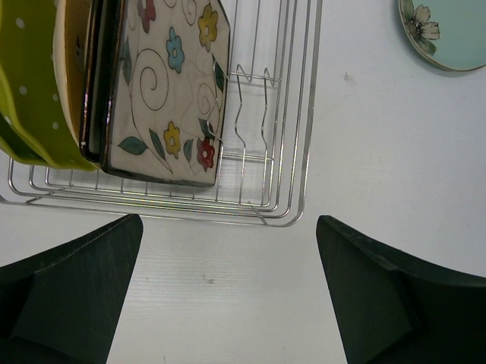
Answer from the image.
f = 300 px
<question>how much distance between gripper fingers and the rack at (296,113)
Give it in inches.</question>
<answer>~12.4 inches</answer>
